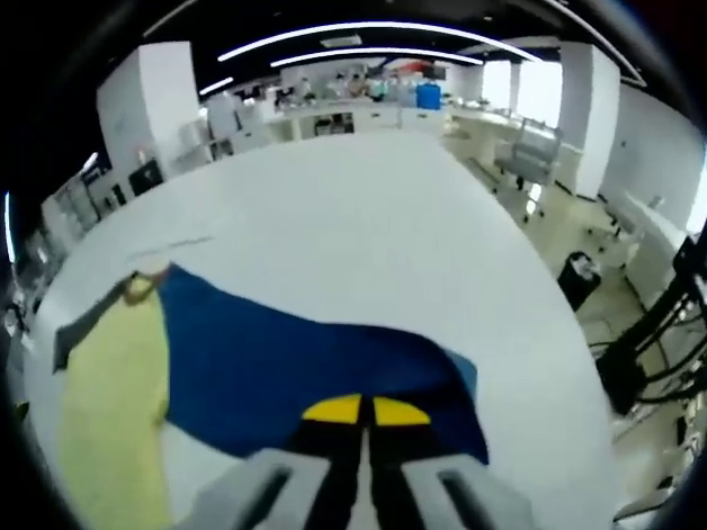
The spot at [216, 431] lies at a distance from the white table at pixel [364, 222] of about 28.0 centimetres.
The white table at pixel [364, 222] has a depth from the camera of 30.4 centimetres.
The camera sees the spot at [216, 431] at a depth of 12.2 centimetres.
